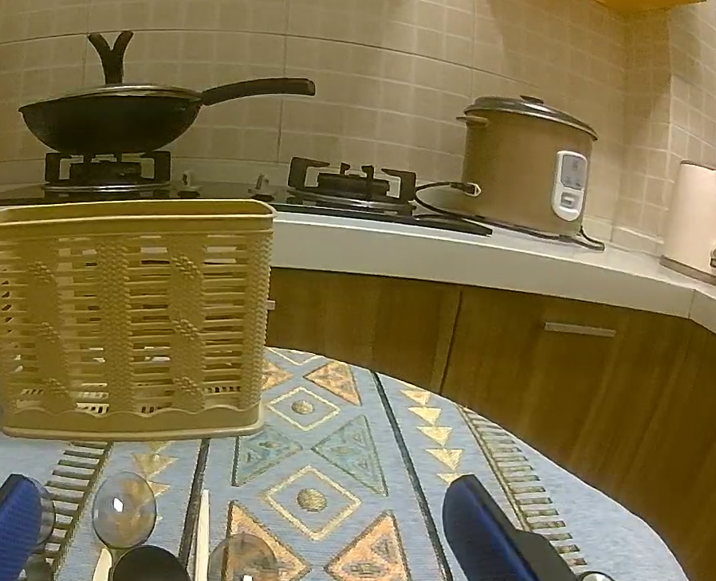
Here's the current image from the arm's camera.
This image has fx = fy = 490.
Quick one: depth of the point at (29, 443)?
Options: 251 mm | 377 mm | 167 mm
251 mm
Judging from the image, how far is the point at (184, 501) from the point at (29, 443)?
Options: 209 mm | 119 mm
119 mm
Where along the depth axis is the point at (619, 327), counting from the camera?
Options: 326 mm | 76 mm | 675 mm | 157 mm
675 mm
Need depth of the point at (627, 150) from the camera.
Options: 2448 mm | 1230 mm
1230 mm
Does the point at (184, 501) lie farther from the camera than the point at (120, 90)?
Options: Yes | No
No
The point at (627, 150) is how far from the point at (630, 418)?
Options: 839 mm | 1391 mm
839 mm
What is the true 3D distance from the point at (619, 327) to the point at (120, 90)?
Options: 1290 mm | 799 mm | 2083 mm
799 mm
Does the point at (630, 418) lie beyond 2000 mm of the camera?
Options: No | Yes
No
